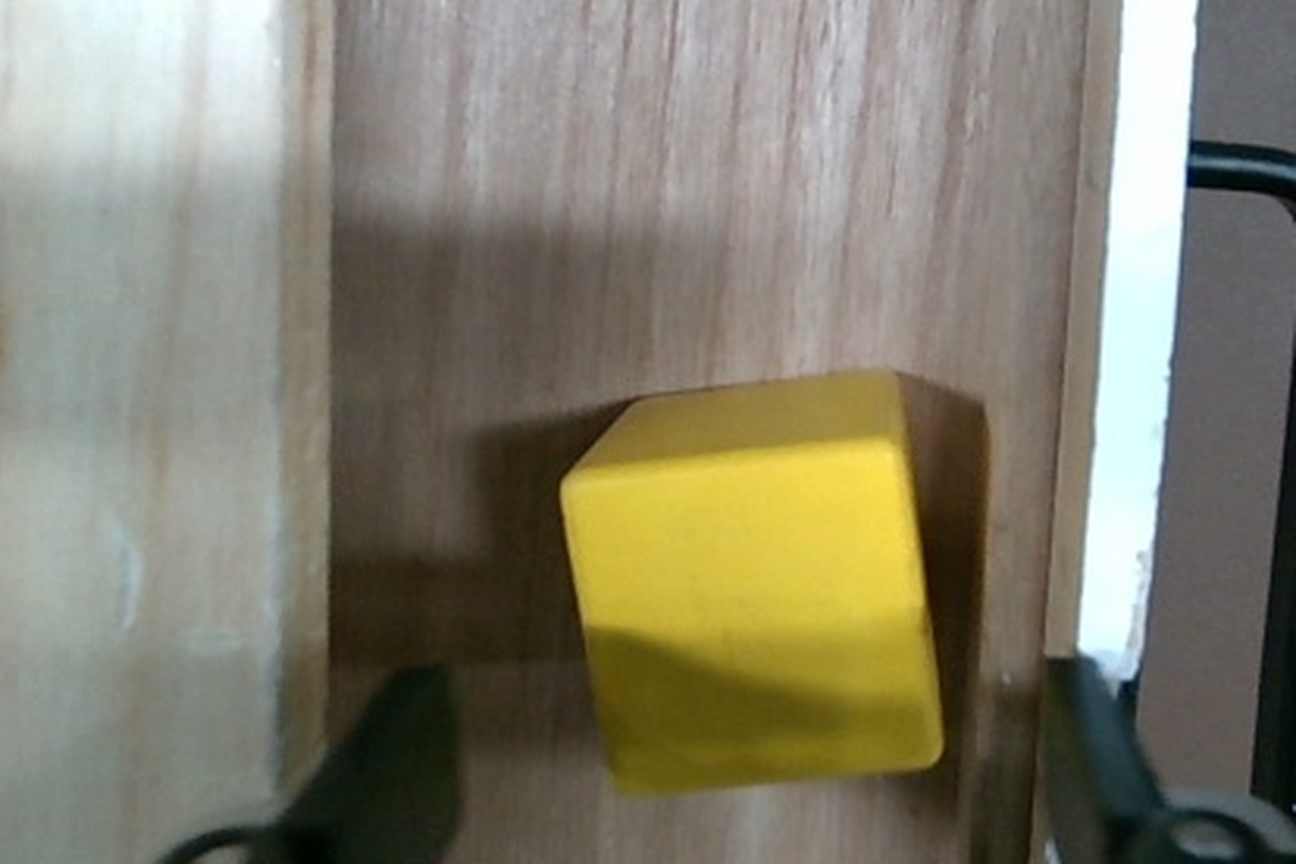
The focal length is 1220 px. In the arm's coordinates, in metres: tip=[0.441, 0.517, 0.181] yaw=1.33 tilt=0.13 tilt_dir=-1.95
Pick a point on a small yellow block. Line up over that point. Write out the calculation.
Small yellow block: pixel (740, 521)
Where the gripper would land: (754, 685)
Error right in the picture ≈ -0.002 m
Error up in the picture ≈ 0.023 m
Picture right, in the arm's axes = (cos(yaw), sin(yaw)) = (cos(1.33), sin(1.33)) = (0.238, 0.971)
Picture up, in the arm's axes = (-sin(yaw), cos(yaw)) = (-0.971, 0.238)
Move = error right × picture right + error up × picture up = -0.002 × (0.238, 0.971) + 0.023 × (-0.971, 0.238) = (-0.023, 0.004) m
New position = tip + move = (0.441, 0.517) + (-0.023, 0.004) = (0.418, 0.521) m
Distance to move = √((-0.023)² + 0.004²) = 0.023 m
Lined up before the move (within 0.02 m)? 0.023 ≥ 0.02, so no
